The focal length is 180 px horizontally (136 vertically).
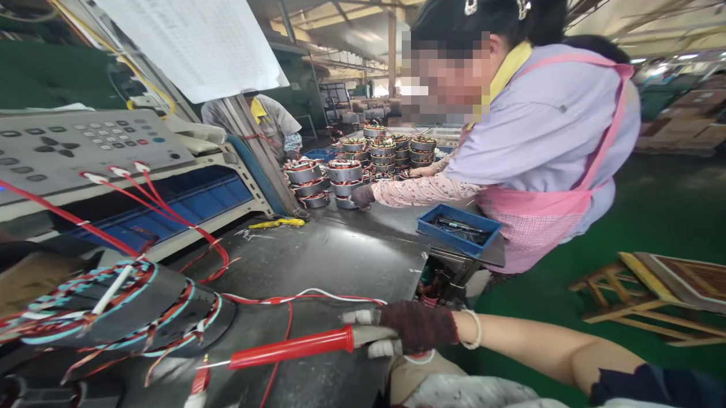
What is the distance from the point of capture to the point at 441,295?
0.757 m

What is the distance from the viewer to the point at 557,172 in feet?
1.194

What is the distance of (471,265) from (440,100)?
0.572m

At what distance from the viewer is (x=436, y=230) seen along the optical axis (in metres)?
0.502

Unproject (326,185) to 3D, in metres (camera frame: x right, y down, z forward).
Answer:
(-0.142, -0.097, 0.724)

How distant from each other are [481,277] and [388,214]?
45.0cm

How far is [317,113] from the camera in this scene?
4.107 m

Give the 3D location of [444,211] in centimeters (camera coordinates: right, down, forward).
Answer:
(27.7, 3.3, 59.6)

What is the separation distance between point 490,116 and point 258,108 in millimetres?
1161

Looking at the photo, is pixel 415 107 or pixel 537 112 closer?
pixel 537 112

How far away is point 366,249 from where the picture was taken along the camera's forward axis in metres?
0.520

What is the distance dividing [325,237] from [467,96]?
24.48 inches

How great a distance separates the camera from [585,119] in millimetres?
276

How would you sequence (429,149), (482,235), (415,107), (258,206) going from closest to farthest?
1. (482,235)
2. (415,107)
3. (258,206)
4. (429,149)

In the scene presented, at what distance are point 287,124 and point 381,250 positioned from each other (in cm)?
111.8

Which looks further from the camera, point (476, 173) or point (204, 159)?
point (204, 159)

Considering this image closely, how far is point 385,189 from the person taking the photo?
49.7cm

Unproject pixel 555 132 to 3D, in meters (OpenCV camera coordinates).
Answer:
(0.337, -0.165, 0.293)

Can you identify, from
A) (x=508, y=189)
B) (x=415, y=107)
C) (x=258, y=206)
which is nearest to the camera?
(x=508, y=189)

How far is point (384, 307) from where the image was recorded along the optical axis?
0.974 feet

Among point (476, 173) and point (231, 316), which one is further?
point (231, 316)

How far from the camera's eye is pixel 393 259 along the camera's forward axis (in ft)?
1.567

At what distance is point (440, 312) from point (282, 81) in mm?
671
